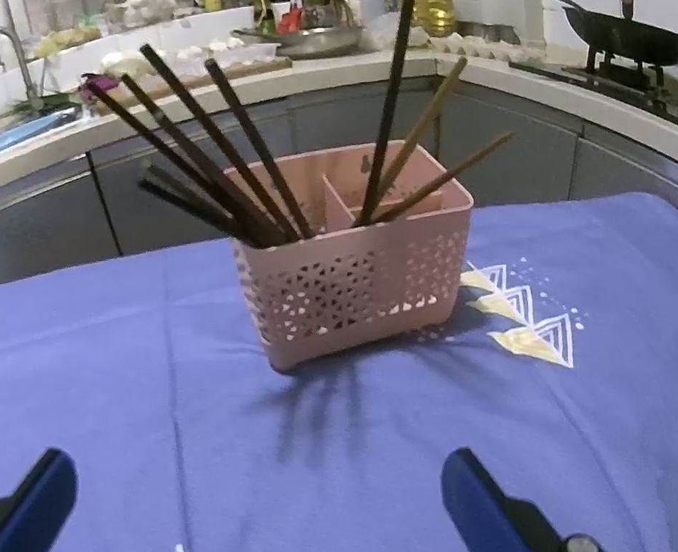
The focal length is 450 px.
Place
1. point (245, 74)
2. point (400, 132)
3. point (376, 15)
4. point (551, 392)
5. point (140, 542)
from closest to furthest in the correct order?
1. point (140, 542)
2. point (551, 392)
3. point (245, 74)
4. point (400, 132)
5. point (376, 15)

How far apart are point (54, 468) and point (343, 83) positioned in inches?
33.87

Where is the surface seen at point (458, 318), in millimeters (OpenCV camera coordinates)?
(98, 32, 354)

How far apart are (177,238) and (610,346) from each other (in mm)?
717

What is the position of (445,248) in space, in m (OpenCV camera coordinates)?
(0.074, -0.020, 0.305)

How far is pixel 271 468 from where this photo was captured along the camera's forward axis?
0.244 metres

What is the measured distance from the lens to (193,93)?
70.2cm

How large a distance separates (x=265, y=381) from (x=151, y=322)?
12.8 cm

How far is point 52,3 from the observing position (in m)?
0.934

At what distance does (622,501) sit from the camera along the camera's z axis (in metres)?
0.214

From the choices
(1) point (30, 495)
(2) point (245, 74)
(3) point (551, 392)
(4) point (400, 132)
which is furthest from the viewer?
(4) point (400, 132)

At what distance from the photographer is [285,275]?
0.265 meters

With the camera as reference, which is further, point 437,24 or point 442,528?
point 437,24

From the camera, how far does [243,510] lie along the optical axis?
0.724 feet

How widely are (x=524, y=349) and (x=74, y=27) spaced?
1338 millimetres

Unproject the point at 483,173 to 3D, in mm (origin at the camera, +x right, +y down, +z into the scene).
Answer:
(318, -225, 924)

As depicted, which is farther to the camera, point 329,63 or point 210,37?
point 210,37

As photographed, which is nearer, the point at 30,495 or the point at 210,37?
the point at 30,495

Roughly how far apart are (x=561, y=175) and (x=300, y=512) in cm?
74.9

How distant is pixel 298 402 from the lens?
11.23 inches

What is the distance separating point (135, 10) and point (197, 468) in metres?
1.198

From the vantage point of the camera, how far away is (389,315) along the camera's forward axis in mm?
317

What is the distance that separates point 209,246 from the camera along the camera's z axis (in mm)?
461
